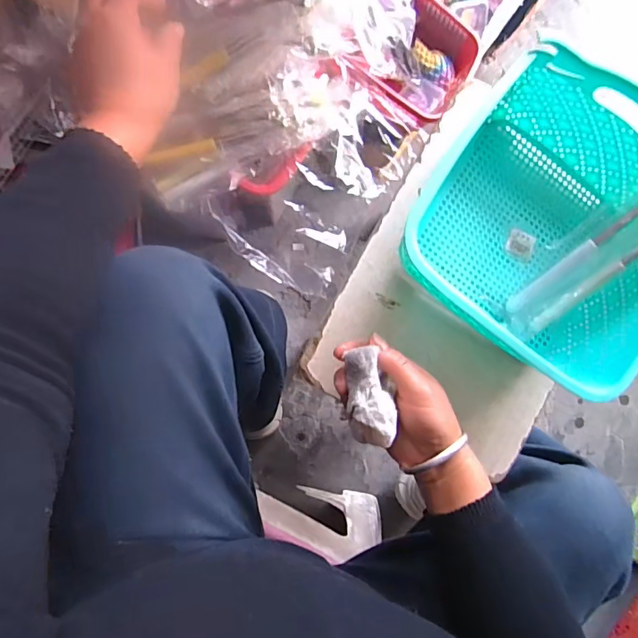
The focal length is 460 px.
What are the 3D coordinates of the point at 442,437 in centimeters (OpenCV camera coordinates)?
(9.8, 9.4, 34.8)

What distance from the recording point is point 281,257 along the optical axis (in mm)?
879

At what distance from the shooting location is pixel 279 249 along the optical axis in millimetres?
878

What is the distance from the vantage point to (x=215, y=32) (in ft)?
1.586

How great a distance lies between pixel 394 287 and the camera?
0.433 m

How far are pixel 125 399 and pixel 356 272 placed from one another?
0.738 feet

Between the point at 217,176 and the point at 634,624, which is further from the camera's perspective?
the point at 634,624

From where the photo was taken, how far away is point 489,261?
431mm

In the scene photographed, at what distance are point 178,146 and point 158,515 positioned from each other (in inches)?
14.79

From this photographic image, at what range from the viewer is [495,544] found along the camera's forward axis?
0.348m

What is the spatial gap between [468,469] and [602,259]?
215 mm

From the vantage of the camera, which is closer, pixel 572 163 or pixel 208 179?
pixel 572 163

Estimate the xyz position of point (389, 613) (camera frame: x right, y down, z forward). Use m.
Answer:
(0.061, 0.255, 0.377)

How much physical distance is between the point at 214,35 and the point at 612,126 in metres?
0.378

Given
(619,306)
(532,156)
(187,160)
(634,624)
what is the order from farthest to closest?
(634,624) > (187,160) > (532,156) > (619,306)

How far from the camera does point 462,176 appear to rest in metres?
0.432

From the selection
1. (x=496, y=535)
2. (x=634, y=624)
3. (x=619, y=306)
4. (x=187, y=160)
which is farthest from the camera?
(x=634, y=624)

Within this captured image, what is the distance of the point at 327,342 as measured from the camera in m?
0.430

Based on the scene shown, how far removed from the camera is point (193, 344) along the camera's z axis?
424 mm

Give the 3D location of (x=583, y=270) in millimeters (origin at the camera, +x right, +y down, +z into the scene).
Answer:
(233, -42, 384)

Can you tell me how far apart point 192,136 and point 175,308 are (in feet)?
0.729

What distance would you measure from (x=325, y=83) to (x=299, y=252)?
335 millimetres

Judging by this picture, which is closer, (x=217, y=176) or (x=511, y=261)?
(x=511, y=261)
